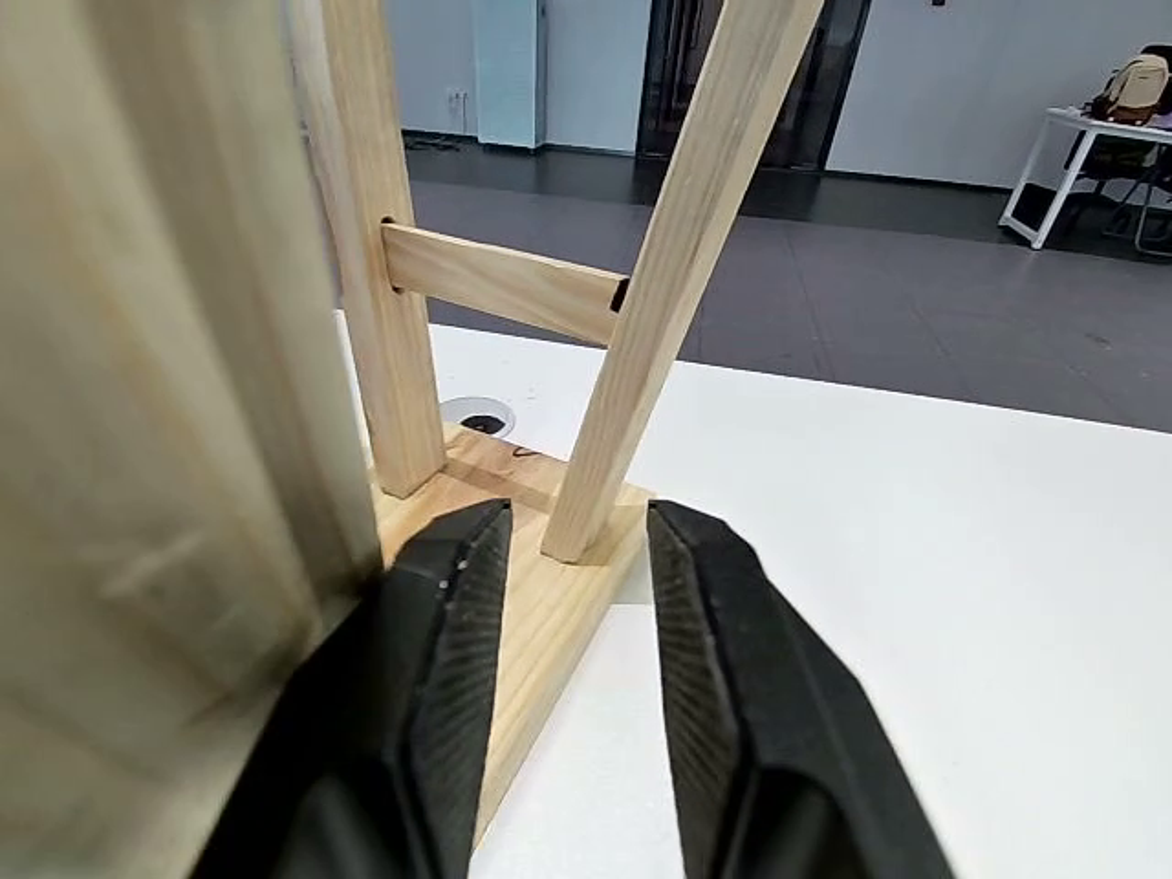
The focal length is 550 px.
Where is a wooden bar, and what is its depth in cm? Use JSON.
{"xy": [762, 35], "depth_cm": 14.2}
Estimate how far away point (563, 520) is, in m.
0.245
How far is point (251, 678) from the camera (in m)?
0.065
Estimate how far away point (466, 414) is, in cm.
37.8
